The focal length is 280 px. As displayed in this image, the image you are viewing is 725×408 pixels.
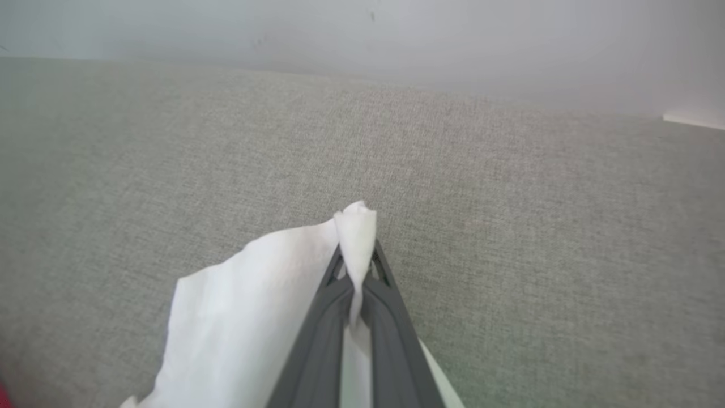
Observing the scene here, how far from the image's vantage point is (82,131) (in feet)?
0.734

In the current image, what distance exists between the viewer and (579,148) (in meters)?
0.168

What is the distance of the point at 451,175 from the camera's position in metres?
0.161

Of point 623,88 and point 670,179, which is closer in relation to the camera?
point 670,179

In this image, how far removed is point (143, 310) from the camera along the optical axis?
130 millimetres

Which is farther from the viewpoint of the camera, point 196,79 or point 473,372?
point 196,79

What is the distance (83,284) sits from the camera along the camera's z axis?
0.140 m

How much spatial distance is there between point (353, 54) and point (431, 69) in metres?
0.118

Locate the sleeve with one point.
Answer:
(243, 317)

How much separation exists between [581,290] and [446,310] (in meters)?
0.063

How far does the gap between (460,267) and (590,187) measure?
92mm

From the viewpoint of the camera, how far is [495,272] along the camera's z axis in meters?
0.130

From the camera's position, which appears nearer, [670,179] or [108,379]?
[108,379]

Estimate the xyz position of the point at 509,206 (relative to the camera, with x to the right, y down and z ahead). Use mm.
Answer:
(79, 2, 147)

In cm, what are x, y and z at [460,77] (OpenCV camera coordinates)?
(14.3, -18.0, 39.6)

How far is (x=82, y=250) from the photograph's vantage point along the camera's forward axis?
0.150 metres

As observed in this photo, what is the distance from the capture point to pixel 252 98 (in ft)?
0.718

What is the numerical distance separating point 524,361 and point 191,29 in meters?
0.606
